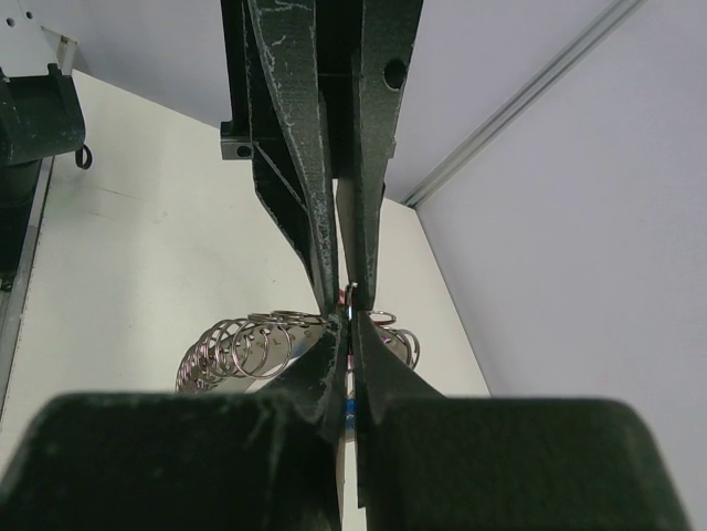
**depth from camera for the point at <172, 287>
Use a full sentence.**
The distance between the lens and the point at <172, 287> is 49.0cm.

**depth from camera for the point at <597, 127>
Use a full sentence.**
Along the camera's viewing axis, the point at <597, 127> is 75.4cm out.

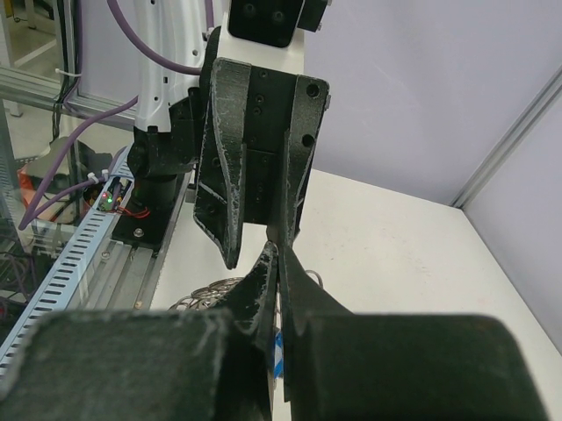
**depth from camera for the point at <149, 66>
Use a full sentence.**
The distance between the lens and the point at <149, 66> is 42.2cm.

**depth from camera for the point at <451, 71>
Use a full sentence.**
Along the camera's viewing axis, the point at <451, 71> is 74.5cm out.

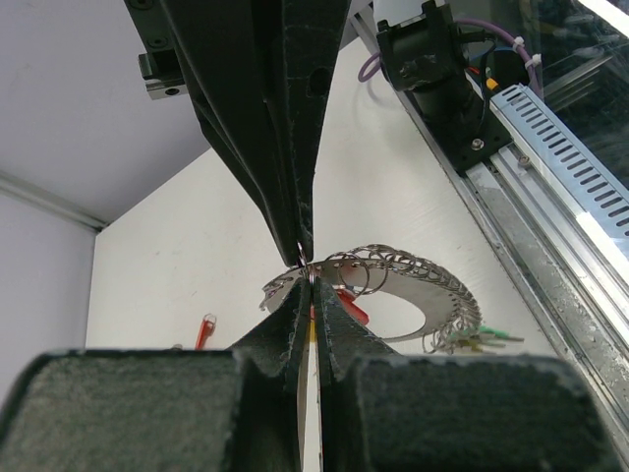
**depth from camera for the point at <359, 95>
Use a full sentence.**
The distance between the lens and the point at <359, 95> is 59.0cm.

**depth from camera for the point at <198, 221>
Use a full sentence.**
Along the camera's viewing axis, the point at <198, 221> is 68.3cm out.

